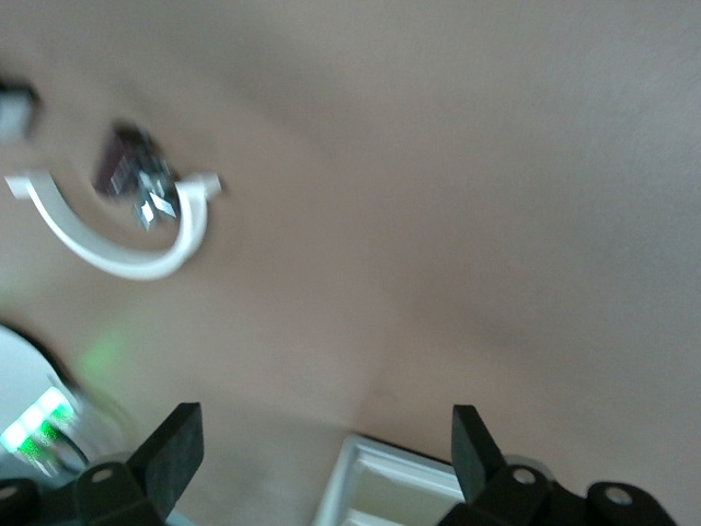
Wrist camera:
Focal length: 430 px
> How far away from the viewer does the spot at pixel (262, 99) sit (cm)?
31.0 cm
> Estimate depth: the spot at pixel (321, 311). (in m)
0.408 m
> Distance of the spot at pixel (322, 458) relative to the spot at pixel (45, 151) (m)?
0.449 m
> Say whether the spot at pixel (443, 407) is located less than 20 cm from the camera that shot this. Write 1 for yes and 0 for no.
0
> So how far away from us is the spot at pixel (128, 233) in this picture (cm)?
40.5 cm
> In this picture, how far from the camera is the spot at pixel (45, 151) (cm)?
37.3 cm
